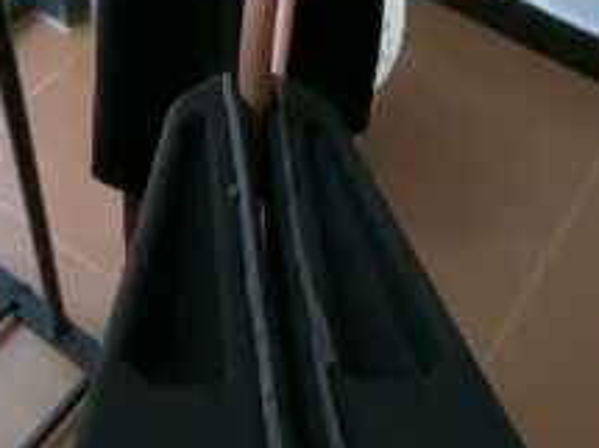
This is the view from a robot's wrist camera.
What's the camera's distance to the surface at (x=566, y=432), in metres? 1.301 metres.
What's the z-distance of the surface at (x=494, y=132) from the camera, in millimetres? 1566 millimetres.
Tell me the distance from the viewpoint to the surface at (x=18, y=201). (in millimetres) 1369 millimetres.
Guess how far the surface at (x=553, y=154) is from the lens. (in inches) 61.3 inches.
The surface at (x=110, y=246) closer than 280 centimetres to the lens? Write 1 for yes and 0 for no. 1
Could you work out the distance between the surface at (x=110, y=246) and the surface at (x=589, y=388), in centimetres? 71.6 centimetres.
